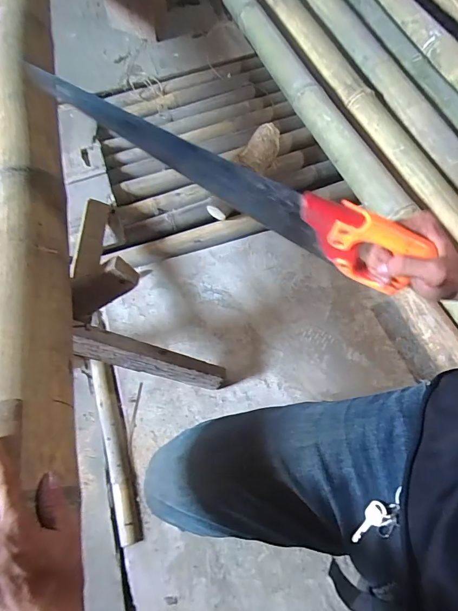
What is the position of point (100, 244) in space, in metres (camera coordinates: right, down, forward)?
(-0.282, -0.134, 0.841)

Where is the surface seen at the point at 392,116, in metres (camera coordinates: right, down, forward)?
(0.385, -0.445, 0.904)

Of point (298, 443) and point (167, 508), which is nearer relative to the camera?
point (298, 443)

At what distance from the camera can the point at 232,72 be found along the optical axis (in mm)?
1156

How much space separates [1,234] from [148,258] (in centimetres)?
38.5

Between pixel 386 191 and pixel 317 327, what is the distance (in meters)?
0.32

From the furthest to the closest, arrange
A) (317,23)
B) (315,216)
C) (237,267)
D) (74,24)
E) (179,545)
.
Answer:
1. (74,24)
2. (317,23)
3. (237,267)
4. (179,545)
5. (315,216)

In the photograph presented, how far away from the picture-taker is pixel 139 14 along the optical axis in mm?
1264

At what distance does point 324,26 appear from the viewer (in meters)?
1.11

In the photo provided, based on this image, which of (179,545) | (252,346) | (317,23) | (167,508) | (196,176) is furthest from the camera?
(317,23)

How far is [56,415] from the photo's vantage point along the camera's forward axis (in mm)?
422

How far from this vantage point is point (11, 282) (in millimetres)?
477

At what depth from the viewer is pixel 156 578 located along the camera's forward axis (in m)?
0.61

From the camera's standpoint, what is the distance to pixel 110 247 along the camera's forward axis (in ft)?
2.86

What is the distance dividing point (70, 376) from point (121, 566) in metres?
0.37

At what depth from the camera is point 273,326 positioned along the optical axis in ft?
2.58

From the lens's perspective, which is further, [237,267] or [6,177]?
[237,267]

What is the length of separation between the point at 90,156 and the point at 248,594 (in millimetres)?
1021

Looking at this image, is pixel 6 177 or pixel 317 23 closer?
pixel 6 177

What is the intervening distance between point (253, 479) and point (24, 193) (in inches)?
19.82

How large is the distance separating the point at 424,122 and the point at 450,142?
2.98 inches

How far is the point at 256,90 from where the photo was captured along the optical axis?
44.09 inches

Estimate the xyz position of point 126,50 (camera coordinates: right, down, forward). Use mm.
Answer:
(-330, -819, 1232)
